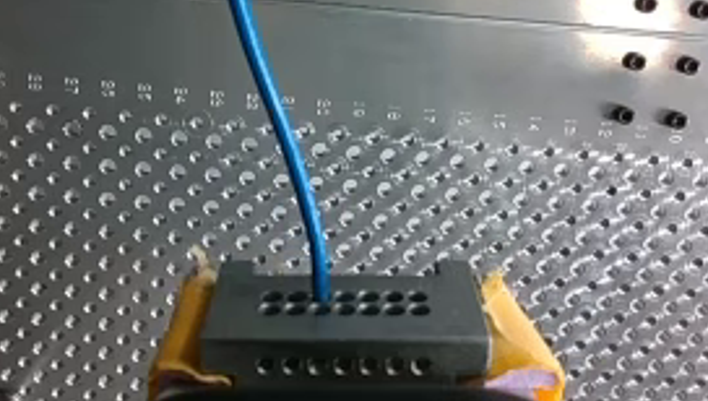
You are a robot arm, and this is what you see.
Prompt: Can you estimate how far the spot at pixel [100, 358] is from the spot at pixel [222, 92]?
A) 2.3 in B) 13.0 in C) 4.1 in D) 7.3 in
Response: D

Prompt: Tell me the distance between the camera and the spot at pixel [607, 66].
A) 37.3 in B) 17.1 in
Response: B

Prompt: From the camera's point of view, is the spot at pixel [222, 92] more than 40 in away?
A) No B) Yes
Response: A

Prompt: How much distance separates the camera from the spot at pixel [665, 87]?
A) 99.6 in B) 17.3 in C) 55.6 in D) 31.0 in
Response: B

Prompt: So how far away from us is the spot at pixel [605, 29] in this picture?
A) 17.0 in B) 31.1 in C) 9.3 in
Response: A

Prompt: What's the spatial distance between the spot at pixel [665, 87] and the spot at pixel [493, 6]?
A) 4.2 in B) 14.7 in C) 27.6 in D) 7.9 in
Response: A

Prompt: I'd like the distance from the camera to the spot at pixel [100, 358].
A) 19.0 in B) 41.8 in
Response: A

